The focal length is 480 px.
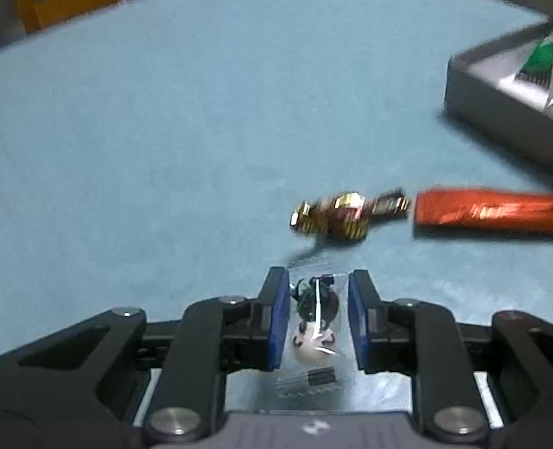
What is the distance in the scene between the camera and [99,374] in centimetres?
7.6

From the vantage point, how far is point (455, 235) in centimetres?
23.3

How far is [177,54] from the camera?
0.422 metres

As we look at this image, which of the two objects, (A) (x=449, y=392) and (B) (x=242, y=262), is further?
(B) (x=242, y=262)

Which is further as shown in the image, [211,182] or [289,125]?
[289,125]

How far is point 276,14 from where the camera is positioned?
0.475 m

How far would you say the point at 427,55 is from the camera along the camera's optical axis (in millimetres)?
379

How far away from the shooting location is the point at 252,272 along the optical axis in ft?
0.759

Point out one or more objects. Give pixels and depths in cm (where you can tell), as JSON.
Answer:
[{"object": "small clear packet", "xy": [316, 316]}, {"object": "blue-covered desk", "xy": [112, 134], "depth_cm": 33.2}, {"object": "long orange-red bar wrapper", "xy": [513, 215], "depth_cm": 21.7}, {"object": "gold-and-brown twist-wrapped candy", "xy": [345, 215], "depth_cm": 22.9}, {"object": "grey tray", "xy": [513, 115], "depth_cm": 25.7}]

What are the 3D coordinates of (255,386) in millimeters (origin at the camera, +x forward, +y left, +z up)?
(183, 9, -64)

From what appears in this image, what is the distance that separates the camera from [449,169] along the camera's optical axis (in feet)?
0.883

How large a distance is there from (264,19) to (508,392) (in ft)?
1.511

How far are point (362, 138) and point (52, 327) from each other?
214mm

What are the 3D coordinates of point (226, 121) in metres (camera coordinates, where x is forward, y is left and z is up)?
(0.329, 0.035, 0.071)

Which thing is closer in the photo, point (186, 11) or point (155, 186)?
point (155, 186)

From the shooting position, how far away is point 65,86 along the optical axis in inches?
15.76

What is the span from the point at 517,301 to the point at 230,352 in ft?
0.492
